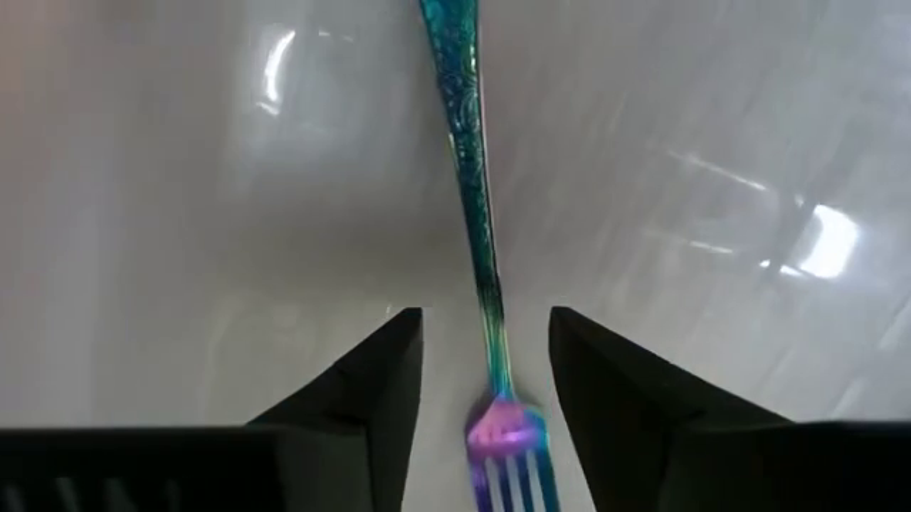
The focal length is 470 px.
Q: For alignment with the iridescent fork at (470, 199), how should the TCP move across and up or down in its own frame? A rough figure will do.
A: 1 centimeter left, 3 centimeters up
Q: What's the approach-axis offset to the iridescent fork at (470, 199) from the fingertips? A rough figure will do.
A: about 2 centimeters
